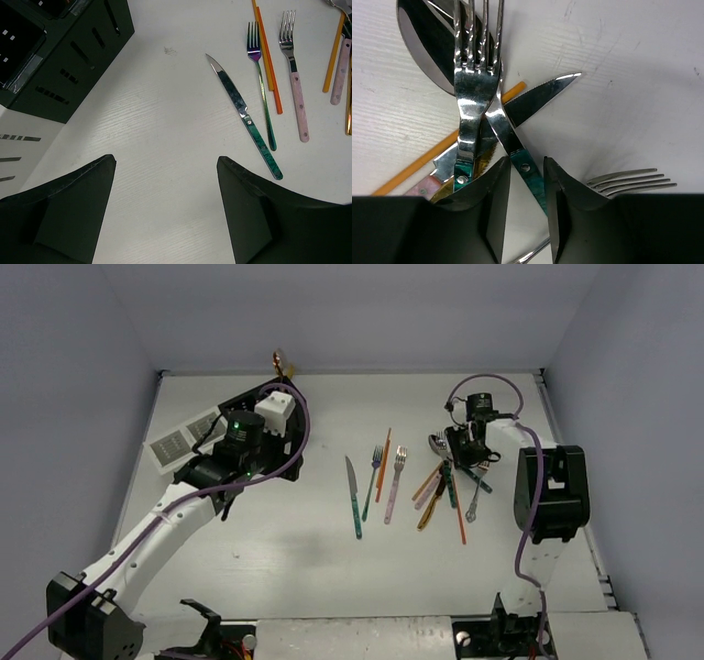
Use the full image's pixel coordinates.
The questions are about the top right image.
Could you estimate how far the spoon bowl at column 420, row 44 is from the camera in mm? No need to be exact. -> 116
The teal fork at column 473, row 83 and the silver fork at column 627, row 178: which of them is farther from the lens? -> silver fork
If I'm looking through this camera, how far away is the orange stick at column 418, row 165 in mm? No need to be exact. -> 148
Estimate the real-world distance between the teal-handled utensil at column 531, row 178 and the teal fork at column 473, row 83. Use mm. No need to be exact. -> 71
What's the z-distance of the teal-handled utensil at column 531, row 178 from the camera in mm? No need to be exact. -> 145
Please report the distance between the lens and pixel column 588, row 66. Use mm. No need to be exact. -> 126
